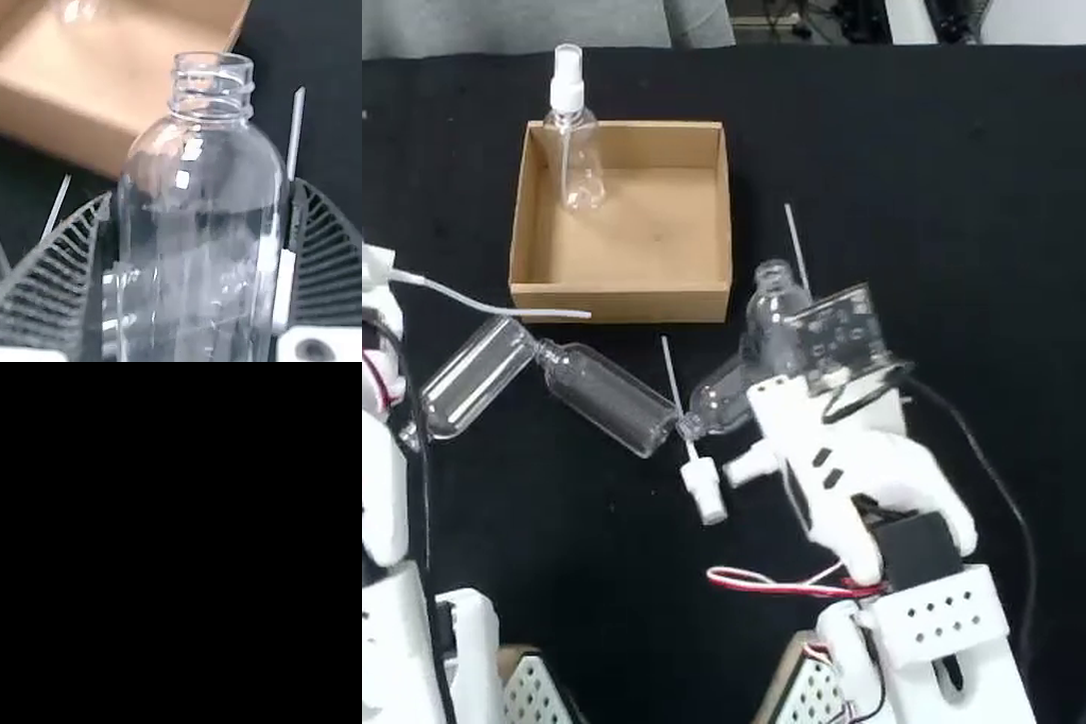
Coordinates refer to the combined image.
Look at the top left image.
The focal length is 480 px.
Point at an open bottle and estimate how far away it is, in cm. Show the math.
Location: (196, 216)
Edges: (118, 214), (280, 227)
Size in pixels = √((280 - 118)² + (227 - 214)²) = 163 px
Actual size ≈ 4.1 cm
Distance from the camera = focal length · actual size / size in pixels = 480 · 4.1 / 163 = 12.1 cm
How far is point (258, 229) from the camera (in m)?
0.116
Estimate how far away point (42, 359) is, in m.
0.077
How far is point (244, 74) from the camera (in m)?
0.118
